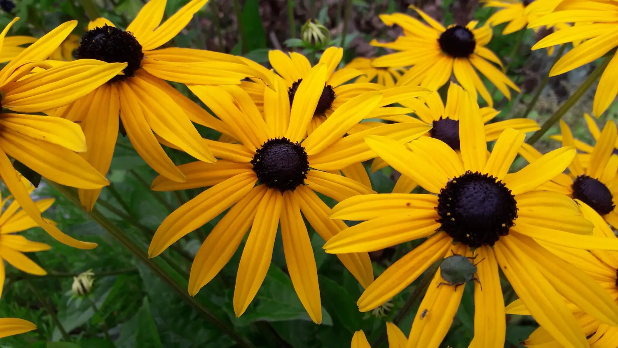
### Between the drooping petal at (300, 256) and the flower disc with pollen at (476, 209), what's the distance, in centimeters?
Approximately 4.1 cm.

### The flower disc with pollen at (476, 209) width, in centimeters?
Approximately 1.7 cm.

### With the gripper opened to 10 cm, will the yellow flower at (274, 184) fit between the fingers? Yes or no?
Yes.

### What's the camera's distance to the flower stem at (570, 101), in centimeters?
Approximately 17.1 cm.

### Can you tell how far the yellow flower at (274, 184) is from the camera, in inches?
Approximately 5.2 in.

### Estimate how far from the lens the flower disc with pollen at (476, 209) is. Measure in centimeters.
Approximately 12.0 cm.

